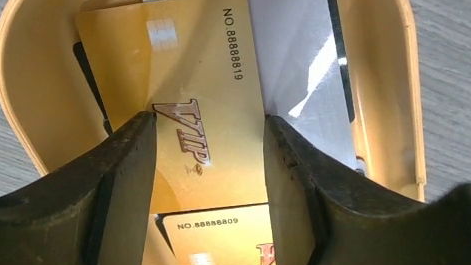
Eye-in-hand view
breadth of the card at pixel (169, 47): 5.3 cm
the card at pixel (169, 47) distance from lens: 13.9 cm
